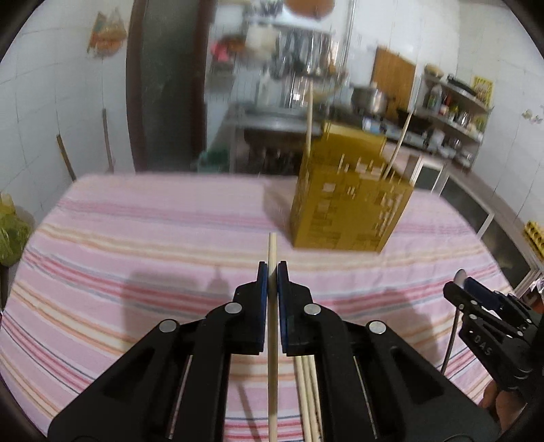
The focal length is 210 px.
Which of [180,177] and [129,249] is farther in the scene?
[180,177]

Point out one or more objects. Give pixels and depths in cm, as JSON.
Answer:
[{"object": "single wooden chopstick", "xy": [272, 340], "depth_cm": 10.2}, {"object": "striped tablecloth", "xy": [136, 255], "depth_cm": 23.8}, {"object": "yellow perforated utensil holder", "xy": [350, 201], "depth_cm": 25.0}]

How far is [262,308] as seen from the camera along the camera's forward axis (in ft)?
0.26

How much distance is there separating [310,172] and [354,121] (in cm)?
108.0

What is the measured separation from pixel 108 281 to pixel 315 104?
1513 mm

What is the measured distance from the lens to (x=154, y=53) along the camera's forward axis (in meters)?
0.96

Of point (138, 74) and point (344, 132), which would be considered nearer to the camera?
point (344, 132)

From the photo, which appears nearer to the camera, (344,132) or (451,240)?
(344,132)

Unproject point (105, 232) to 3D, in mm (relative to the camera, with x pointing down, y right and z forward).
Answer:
(24, -262, 254)

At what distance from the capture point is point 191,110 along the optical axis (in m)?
1.30

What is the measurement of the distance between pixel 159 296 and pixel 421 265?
1.284 feet

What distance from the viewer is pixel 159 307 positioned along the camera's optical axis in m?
0.19

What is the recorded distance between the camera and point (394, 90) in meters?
1.28

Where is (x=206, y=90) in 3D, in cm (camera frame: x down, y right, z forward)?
(-86.9, -45.1, 121.4)

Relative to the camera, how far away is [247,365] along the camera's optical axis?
163mm

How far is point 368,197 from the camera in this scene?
0.25 meters

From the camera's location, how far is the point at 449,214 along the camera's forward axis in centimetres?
43.1

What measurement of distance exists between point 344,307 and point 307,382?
0.333ft
